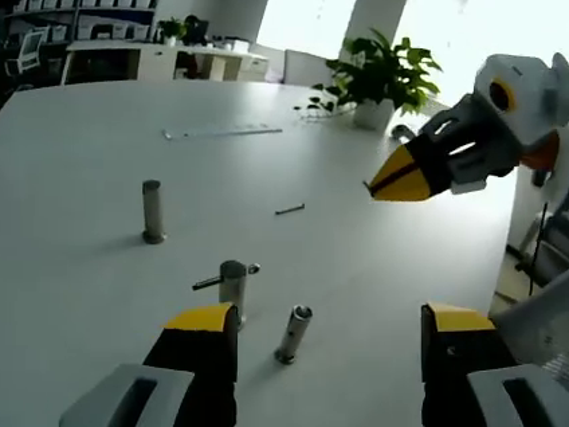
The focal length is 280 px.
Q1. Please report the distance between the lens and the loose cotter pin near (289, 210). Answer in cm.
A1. 39.0

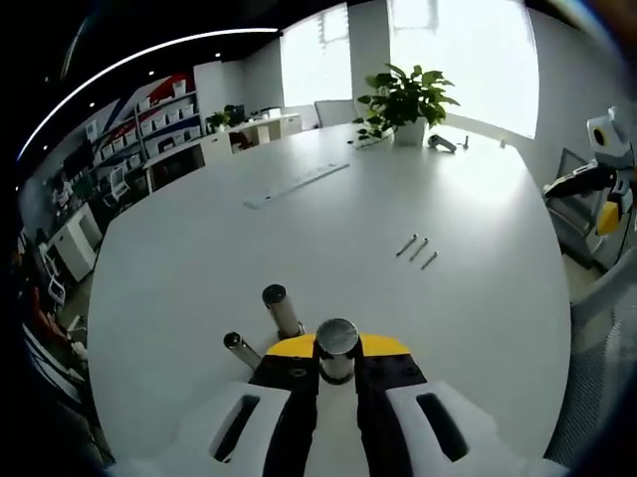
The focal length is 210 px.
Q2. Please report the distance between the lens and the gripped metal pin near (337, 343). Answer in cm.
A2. 9.4

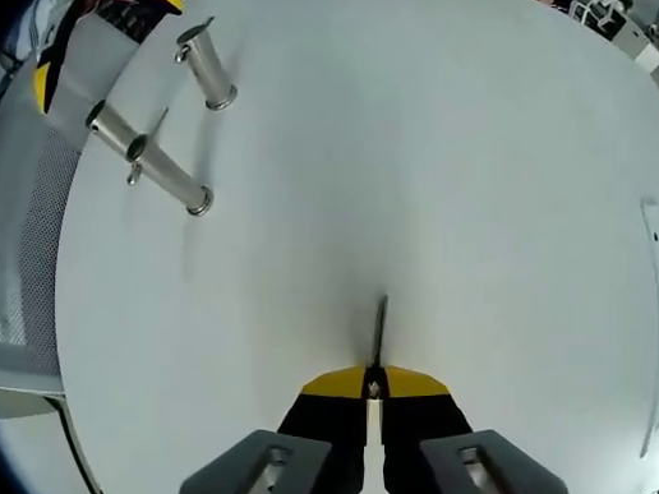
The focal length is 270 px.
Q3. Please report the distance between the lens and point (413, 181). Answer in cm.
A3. 14.2

